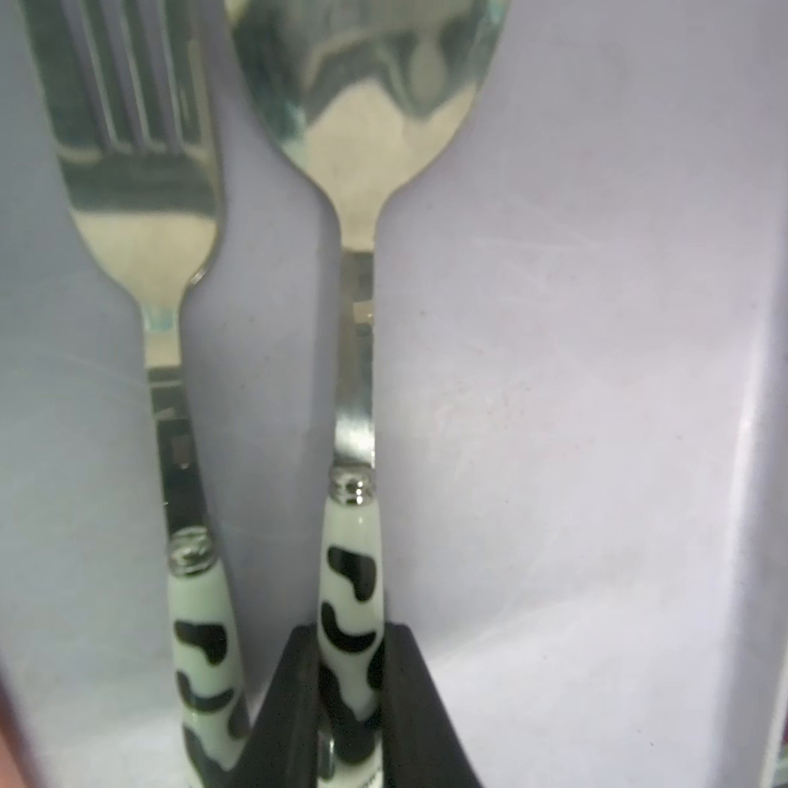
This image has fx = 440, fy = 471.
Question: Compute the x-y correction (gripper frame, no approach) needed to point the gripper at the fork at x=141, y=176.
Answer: left by 32 mm; up by 85 mm

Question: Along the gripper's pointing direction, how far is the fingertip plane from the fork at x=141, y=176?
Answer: about 13 mm

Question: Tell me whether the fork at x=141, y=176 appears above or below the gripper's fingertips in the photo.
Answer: above

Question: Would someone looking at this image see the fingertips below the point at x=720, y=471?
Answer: yes

